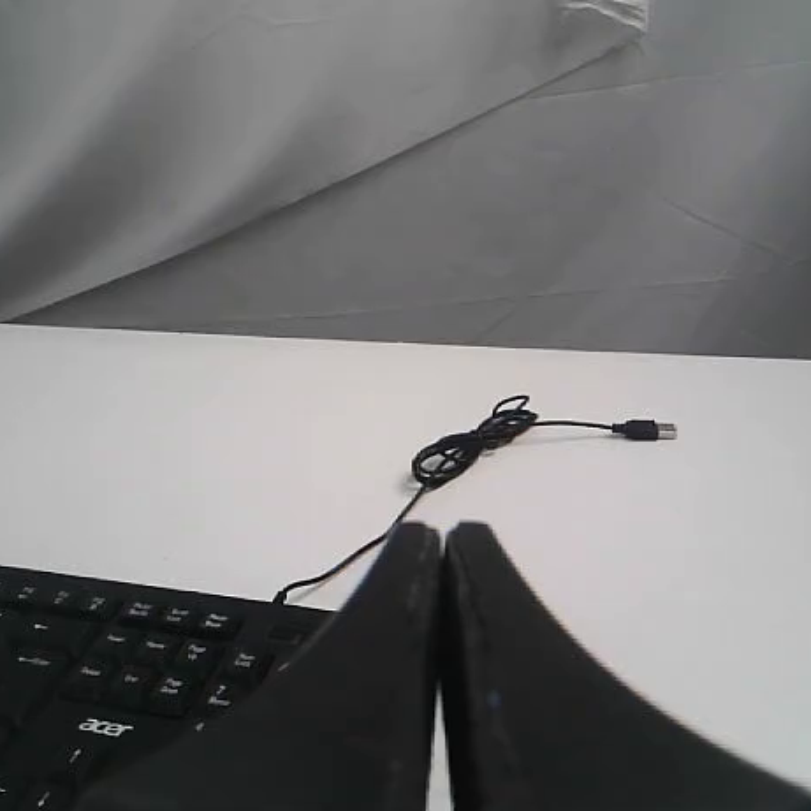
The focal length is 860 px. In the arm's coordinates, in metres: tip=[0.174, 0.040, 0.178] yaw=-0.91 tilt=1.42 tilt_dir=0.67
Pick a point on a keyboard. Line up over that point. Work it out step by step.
Keyboard: at (29, 688)
Going straight down, the gripper lands: below the image
Error right in the image ≈ -0.165 m
Error up in the image ≈ 0.155 m
Image right, in the arm's axes = (cos(yaw), sin(yaw)) = (cos(-0.91), sin(-0.91)) = (0.614, -0.790)
Image up, in the arm's axes = (-sin(yaw), cos(yaw)) = (0.790, 0.614)
Move = error right × image right + error up × image up = -0.165 × (0.614, -0.790) + 0.155 × (0.790, 0.614) = (0.021, 0.226) m
Goal = tip + move = (0.174, 0.040) + (0.021, 0.226) = (0.195, 0.266) m
Length of the move = √(0.021² + 0.226²) = 0.227 m
Already lined up (within 0.02 m)? 0.227 ≥ 0.02, so no
